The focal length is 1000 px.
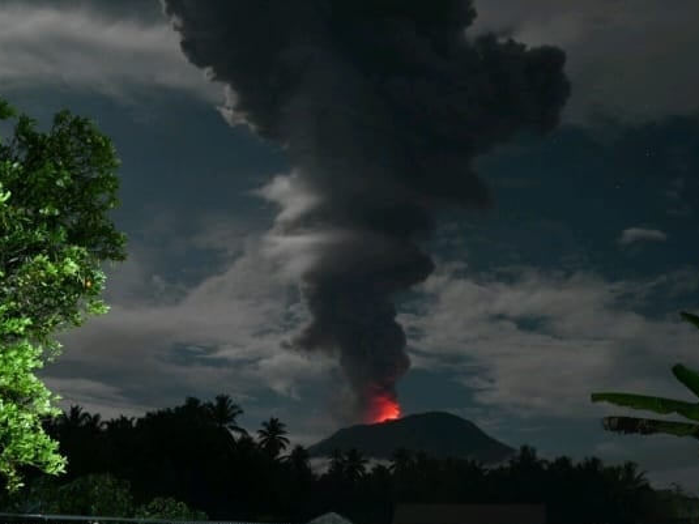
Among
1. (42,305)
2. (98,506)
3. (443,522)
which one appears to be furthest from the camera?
(443,522)

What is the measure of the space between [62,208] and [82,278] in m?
1.18

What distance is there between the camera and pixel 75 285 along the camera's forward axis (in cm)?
1560

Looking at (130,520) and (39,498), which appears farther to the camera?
(39,498)

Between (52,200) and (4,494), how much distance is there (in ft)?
99.1

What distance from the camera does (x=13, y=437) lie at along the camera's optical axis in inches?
518

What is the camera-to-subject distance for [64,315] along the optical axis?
15.7m

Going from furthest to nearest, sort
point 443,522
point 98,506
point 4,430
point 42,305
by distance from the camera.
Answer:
point 443,522 → point 98,506 → point 42,305 → point 4,430

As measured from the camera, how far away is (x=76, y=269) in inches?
584

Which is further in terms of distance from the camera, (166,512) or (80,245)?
(166,512)

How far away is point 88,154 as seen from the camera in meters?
16.3

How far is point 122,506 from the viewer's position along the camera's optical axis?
36.7 m

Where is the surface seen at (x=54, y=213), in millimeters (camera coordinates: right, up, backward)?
(-4269, 699, -14502)

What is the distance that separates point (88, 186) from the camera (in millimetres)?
16283

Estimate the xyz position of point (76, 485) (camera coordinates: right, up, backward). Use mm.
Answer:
(-10209, -8354, -37491)

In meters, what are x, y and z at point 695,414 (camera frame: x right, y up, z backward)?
(4.51, -1.99, -12.96)

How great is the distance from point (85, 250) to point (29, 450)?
3358 millimetres

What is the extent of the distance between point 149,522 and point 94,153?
5.95 meters

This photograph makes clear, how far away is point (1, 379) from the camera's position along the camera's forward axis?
41.0 feet

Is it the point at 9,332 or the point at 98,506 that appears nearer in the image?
the point at 9,332

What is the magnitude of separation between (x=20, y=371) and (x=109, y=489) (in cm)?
2547

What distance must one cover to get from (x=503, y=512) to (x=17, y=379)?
67.3m

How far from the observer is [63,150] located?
16.2m
